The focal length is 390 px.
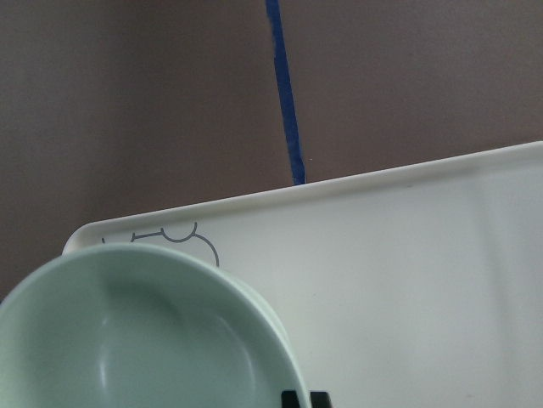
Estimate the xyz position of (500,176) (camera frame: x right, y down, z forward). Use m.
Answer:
(0.143, -0.017, 0.247)

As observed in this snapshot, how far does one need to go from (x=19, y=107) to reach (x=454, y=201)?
37.7 cm

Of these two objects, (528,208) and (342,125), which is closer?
(528,208)

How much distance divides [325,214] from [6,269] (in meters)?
0.29

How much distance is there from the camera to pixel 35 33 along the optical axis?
36.3 cm

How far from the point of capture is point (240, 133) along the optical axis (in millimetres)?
299

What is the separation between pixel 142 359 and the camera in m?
0.20

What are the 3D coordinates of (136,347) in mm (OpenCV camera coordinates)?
(-70, 74, 201)

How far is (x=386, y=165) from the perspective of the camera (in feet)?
0.88

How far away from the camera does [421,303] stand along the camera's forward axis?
252mm

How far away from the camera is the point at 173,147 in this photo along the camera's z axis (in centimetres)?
31.3

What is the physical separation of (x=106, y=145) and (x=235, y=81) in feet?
0.41

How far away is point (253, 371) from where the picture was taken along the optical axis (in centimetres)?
21.1

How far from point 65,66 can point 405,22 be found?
0.29 meters

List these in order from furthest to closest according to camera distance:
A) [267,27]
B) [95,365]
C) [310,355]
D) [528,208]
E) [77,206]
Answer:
1. [77,206]
2. [267,27]
3. [310,355]
4. [528,208]
5. [95,365]

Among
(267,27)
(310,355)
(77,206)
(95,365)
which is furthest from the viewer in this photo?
(77,206)

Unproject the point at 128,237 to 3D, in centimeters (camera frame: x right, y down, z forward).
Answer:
(-11.5, 2.8, 31.5)

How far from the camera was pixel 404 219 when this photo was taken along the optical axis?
0.26m

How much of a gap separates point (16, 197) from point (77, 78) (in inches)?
4.73

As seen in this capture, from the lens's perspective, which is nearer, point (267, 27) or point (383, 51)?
point (383, 51)

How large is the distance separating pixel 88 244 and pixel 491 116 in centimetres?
31.4

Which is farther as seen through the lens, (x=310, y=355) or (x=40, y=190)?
(x=40, y=190)

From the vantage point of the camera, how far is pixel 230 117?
0.992ft
